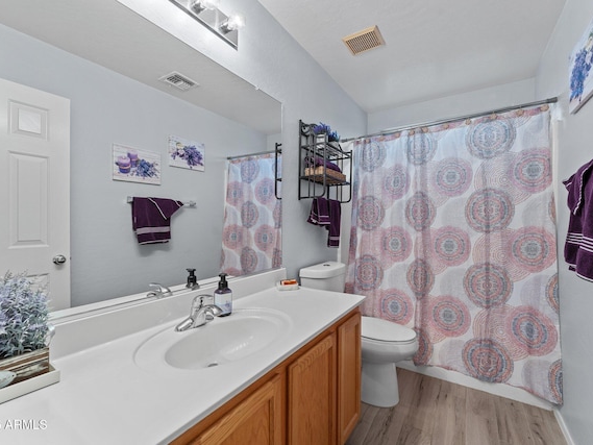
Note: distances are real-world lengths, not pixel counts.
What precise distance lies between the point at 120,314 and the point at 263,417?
0.56m

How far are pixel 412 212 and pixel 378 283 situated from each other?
1.96 feet

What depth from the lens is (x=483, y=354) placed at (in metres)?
1.80

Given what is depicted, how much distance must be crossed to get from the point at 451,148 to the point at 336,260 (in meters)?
1.21

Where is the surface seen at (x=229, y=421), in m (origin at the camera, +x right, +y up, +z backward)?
(-0.15, -0.46, -0.65)

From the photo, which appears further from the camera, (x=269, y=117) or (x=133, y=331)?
(x=269, y=117)

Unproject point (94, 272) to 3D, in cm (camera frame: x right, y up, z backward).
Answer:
(-63, -16, -89)

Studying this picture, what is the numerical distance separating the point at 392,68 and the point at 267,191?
58.3 inches

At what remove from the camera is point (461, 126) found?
1861mm

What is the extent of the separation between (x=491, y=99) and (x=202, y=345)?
294cm

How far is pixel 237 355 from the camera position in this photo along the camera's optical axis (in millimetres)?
1045

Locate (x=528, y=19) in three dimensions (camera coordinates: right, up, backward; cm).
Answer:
(139, 121, -163)

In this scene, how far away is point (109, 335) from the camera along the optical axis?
2.95 ft

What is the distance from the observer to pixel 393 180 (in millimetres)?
2084

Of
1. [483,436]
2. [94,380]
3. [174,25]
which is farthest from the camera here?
[483,436]

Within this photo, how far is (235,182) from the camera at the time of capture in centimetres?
135

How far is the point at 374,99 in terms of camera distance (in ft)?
8.79

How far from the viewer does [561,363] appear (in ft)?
5.12

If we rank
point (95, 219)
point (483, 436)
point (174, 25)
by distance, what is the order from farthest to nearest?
point (483, 436) → point (174, 25) → point (95, 219)

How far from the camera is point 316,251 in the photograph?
210 centimetres

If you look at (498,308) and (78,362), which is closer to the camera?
(78,362)

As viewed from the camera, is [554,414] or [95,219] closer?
[95,219]

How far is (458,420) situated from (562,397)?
0.60 metres
